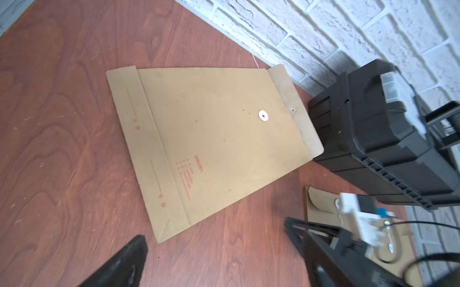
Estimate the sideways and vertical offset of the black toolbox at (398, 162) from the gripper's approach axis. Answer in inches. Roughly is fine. Right by 14 inches, down by 3 inches
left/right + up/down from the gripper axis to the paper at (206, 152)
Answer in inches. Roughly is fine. Left by 1 inch, down by 2 inches
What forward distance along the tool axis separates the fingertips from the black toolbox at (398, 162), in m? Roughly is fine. Approx. 0.21 metres
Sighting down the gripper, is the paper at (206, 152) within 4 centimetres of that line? No
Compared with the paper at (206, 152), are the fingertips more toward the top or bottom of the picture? Bottom
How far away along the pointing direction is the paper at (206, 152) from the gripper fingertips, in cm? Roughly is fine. Approx. 18 centimetres
